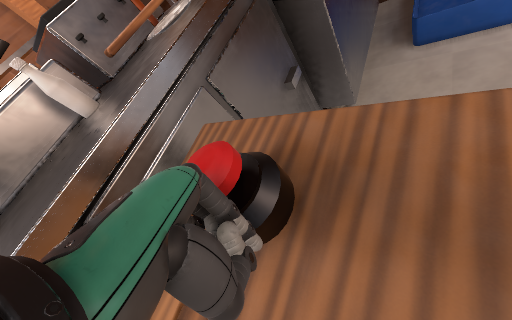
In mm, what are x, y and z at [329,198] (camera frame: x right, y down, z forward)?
(75, 39, 213)

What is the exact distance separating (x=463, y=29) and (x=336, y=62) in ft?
2.614

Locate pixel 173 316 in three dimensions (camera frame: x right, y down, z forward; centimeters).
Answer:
(-9.3, 17.6, 23.3)

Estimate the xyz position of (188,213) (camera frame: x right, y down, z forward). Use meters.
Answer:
(-0.035, 0.028, 0.107)

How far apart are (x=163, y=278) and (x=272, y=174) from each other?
15.2cm

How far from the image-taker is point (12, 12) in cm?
192.0

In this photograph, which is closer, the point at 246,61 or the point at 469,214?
the point at 469,214

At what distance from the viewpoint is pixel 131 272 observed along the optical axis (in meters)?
0.066

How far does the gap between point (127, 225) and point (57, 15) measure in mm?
970

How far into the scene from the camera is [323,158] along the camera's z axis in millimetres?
242

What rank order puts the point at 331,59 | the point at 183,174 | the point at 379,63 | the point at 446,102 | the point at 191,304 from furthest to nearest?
the point at 379,63, the point at 331,59, the point at 446,102, the point at 183,174, the point at 191,304

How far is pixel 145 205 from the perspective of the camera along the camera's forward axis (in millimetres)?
89

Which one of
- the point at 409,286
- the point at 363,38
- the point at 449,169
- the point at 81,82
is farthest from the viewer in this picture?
the point at 363,38

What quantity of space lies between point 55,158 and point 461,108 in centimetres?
80.5

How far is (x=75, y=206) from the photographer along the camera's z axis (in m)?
0.360

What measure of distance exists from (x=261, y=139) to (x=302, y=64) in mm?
934

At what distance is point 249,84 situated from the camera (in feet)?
2.394

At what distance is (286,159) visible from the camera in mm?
272

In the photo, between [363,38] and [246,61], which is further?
[363,38]

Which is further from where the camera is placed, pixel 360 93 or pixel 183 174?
pixel 360 93

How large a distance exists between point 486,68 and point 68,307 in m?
1.585

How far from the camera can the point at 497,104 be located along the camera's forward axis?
176 millimetres

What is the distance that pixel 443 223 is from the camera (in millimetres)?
156
